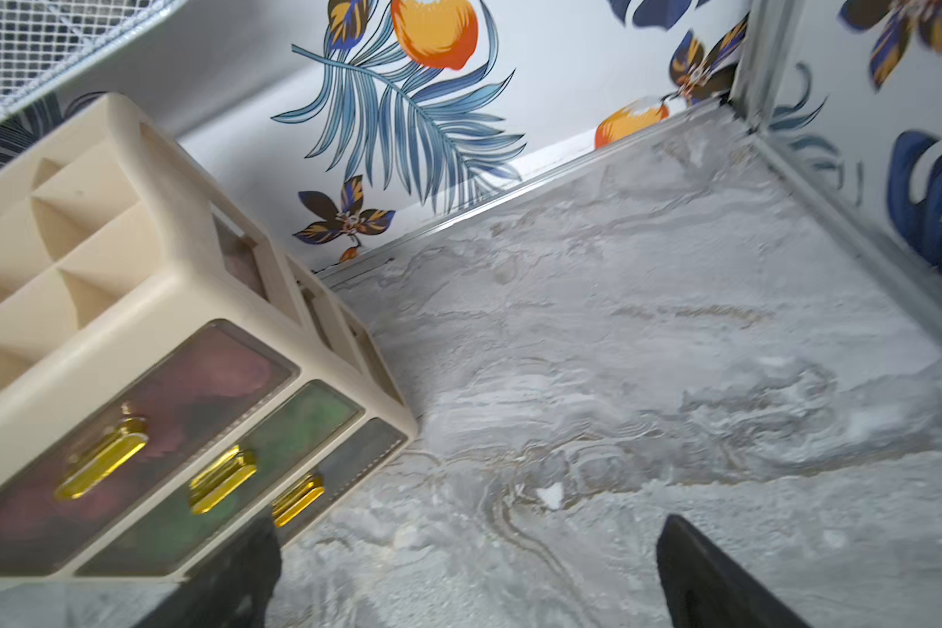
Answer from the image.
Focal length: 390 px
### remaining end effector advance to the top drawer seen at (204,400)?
It's 12.2 cm.

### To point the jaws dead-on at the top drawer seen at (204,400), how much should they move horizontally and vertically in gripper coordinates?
Shift 16.0 cm to the left and 5.5 cm down.

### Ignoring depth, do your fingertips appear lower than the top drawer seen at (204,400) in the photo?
Yes.

